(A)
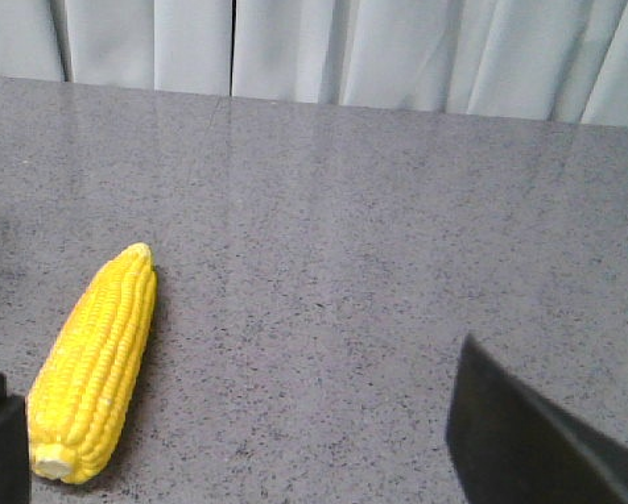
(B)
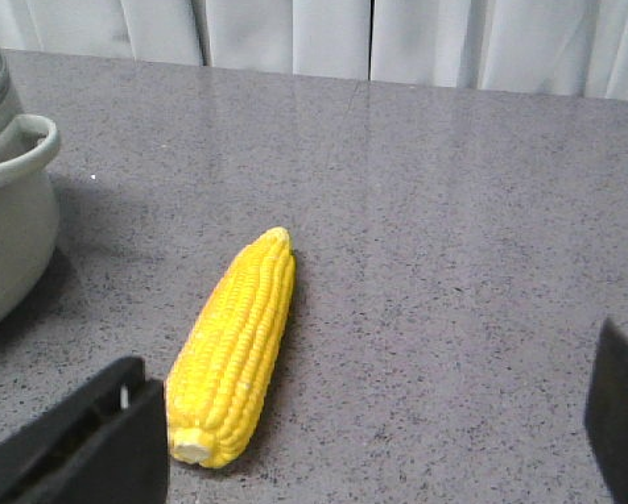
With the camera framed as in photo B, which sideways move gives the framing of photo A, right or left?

right

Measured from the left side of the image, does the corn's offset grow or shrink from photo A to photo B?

grow

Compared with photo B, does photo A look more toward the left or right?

right

